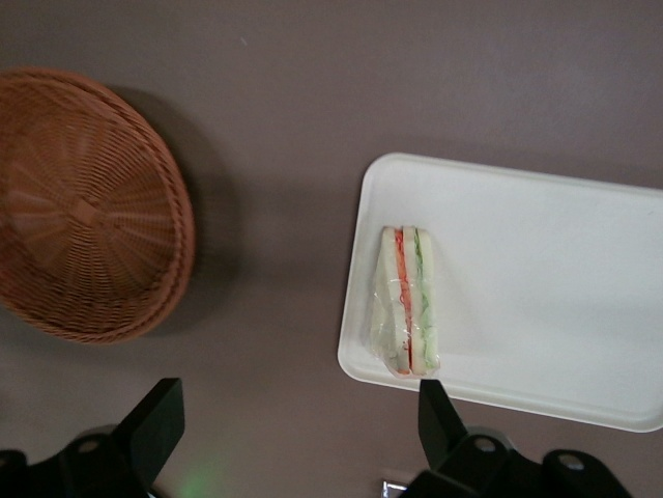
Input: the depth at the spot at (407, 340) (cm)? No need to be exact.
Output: Approx. 37cm
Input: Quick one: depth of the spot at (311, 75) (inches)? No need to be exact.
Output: Approx. 16in
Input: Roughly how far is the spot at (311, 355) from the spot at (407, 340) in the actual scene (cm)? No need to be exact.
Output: Approx. 16cm
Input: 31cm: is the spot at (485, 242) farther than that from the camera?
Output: Yes
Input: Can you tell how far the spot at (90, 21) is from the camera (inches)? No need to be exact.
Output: Approx. 16in
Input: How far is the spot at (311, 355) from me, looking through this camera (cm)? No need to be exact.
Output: Approx. 49cm
